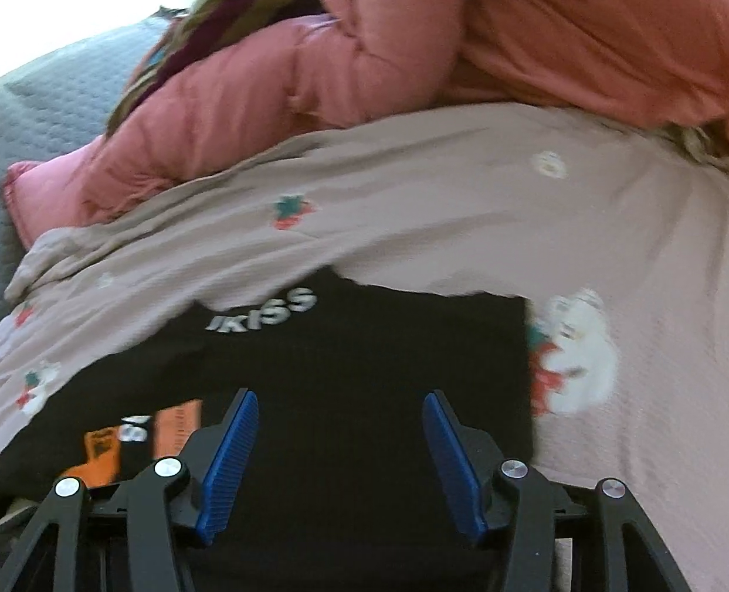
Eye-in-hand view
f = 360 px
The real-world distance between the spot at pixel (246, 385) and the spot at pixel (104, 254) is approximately 18 inches.
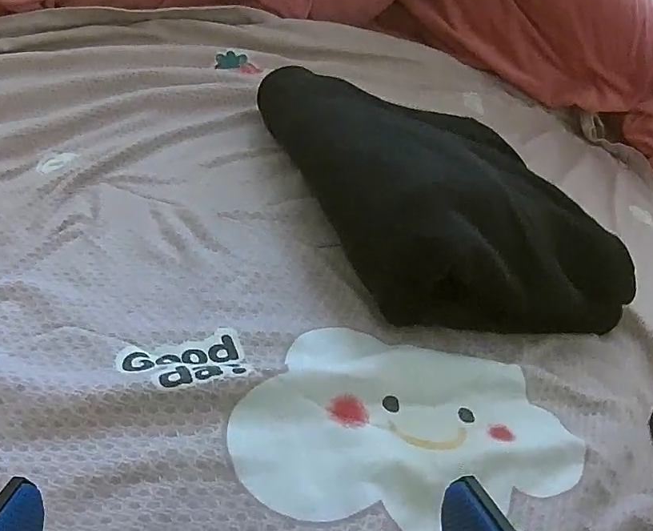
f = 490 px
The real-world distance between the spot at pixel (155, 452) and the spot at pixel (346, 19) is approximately 23 inches.
